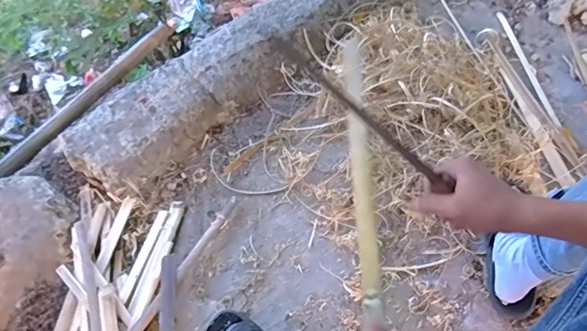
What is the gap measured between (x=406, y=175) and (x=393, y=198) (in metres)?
0.061

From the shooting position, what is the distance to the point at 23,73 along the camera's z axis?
206.6 cm

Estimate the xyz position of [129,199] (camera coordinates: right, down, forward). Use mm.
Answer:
(-379, 84, 1075)

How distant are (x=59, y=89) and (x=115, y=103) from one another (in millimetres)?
953

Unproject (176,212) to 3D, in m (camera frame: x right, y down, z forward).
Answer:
(-0.267, 0.111, 1.051)

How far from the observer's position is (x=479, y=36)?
44.41 inches

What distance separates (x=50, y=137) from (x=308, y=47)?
739mm

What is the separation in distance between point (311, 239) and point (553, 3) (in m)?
0.947

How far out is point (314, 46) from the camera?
3.943 feet

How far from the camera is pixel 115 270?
1.004 meters

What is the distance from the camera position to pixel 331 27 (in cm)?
121.9

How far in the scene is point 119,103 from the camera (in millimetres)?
1163

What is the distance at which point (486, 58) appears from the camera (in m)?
1.071

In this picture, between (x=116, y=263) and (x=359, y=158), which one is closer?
(x=359, y=158)

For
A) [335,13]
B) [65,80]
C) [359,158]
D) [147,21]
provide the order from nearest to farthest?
[359,158] → [335,13] → [147,21] → [65,80]

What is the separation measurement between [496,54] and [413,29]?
0.240 m

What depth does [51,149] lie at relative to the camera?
123.6 centimetres

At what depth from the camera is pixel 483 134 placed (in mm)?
895

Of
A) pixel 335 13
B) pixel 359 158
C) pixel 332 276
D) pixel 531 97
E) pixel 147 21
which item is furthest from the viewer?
pixel 147 21

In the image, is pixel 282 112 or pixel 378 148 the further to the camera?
pixel 282 112

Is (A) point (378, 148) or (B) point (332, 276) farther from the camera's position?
(A) point (378, 148)

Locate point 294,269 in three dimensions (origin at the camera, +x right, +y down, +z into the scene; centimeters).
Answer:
(0.5, 22.6, 92.7)

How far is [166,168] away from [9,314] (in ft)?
1.415
